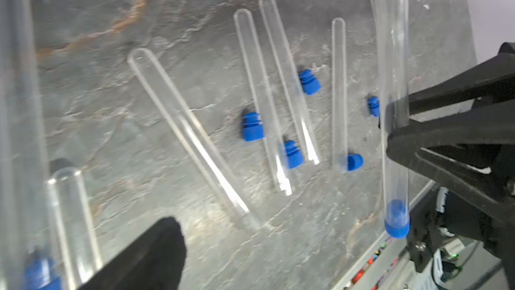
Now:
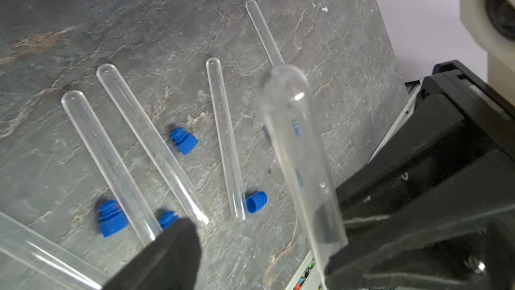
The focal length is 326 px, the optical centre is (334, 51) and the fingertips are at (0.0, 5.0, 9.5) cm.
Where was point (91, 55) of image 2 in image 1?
out of view
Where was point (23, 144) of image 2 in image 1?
[205, 41]
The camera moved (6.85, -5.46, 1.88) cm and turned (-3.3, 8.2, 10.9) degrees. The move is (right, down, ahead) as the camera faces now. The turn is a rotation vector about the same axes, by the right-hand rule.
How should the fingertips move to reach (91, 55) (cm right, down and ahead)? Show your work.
Match in image 1: out of view, so can't triangulate
Depth ~ 24.8 cm
Right of the camera = (x - centre x) * depth / focal length = (91 - 334) * 24.8 / 326 = -18.5 cm
Down from the camera = (y - centre y) * depth / focal length = (55 - 51) * 24.8 / 326 = 0.3 cm
Offset = (right, down, depth) - fingertips = (-18.5, 0.3, 24.8) - (0.0, 5.0, 9.5) = (-18.5, -4.7, 15.3) cm
Between the fingers? no
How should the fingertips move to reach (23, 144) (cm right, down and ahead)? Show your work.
Match in image 1: (205, 41)
Lens distortion: small
Without the rotation = (205, 41) rotated by (3.3, -8.2, -10.9) degrees = (146, 52)
Parallax in x = 146 - 23 = 123 px
Pixels from centre = 146 - 334 = -188 px
Depth = (focal length * move right - pixels from centre * move ahead) / parallax = (326 * 6.85 - (-188) * 1.88) / 123 = (2233.1 - (-353.44)) / 123 = 2586.54 / 123 = 21.0 cm
Right of the camera ~ -20.2 cm
Down from the camera ~ 5.6 cm
Offset = (right, down, depth) - fingertips = (-20.2, 5.6, 21.0) - (0.0, 5.0, 9.5) = (-20.2, 0.6, 11.5) cm
Between the fingers? no
